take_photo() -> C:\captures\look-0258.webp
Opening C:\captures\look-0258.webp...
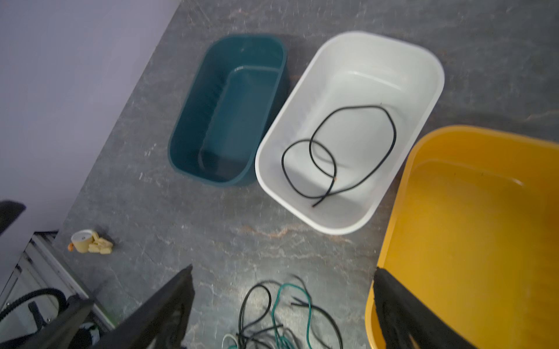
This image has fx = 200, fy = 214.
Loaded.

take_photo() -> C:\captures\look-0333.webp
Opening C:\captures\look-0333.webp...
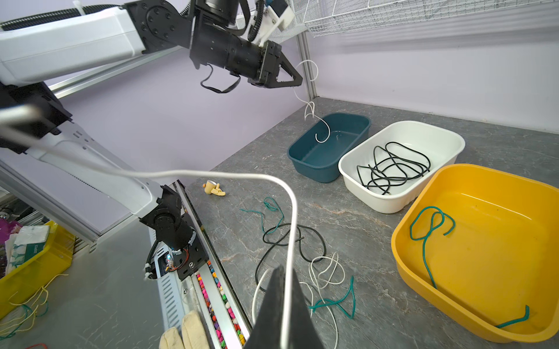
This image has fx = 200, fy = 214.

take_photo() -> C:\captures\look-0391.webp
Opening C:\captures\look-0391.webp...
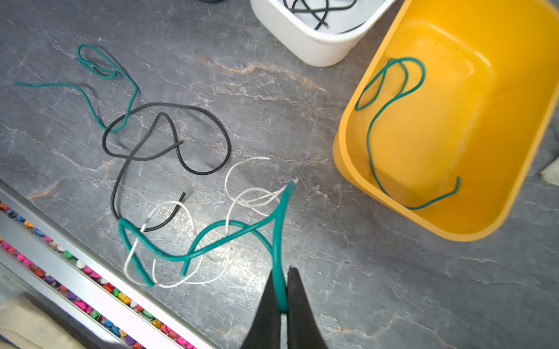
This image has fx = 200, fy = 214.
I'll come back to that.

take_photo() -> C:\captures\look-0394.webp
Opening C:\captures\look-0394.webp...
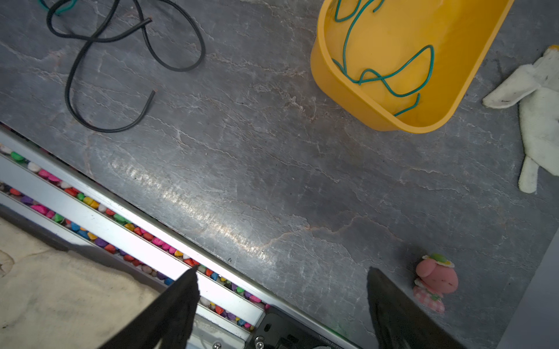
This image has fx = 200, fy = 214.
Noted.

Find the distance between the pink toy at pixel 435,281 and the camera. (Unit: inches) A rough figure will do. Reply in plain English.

In this image, the depth of the pink toy at pixel 435,281 is roughly 9 inches.

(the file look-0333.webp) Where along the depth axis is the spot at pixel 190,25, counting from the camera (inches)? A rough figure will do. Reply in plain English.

The spot at pixel 190,25 appears at a camera distance of 12 inches.

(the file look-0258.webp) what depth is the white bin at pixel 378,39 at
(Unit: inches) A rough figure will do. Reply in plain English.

Along the camera's viewing axis, the white bin at pixel 378,39 is 10 inches out.

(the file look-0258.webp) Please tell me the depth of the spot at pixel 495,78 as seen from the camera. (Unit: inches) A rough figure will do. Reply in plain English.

The z-distance from the camera to the spot at pixel 495,78 is 10 inches.

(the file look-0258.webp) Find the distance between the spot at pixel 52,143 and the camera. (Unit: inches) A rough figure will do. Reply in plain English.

In camera coordinates, the spot at pixel 52,143 has a depth of 18 inches.

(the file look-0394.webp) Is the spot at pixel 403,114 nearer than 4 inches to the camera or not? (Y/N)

N.

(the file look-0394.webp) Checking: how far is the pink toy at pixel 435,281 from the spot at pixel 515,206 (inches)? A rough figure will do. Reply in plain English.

The distance of the pink toy at pixel 435,281 from the spot at pixel 515,206 is about 7 inches.

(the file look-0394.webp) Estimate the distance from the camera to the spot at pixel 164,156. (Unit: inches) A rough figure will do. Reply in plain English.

The z-distance from the camera to the spot at pixel 164,156 is 9 inches.

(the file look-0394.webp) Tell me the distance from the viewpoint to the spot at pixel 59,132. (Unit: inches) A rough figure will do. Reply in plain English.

In camera coordinates, the spot at pixel 59,132 has a depth of 8 inches.

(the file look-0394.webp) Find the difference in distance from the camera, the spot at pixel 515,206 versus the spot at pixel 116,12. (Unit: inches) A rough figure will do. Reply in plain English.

Depth-wise, the spot at pixel 515,206 exceeds the spot at pixel 116,12 by 3 inches.

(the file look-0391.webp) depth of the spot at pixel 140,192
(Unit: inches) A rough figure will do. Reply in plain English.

The photo places the spot at pixel 140,192 at a depth of 9 inches.

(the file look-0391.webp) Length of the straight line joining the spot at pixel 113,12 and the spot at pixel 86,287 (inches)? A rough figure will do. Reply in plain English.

The spot at pixel 113,12 and the spot at pixel 86,287 are 12 inches apart.

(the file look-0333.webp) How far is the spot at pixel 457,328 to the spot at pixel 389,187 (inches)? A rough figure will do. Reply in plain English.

The Euclidean distance from the spot at pixel 457,328 to the spot at pixel 389,187 measures 10 inches.

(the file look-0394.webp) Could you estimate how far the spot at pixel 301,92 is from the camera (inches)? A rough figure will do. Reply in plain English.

The range from the camera to the spot at pixel 301,92 is 9 inches.

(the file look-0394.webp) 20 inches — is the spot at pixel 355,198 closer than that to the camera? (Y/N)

Y.

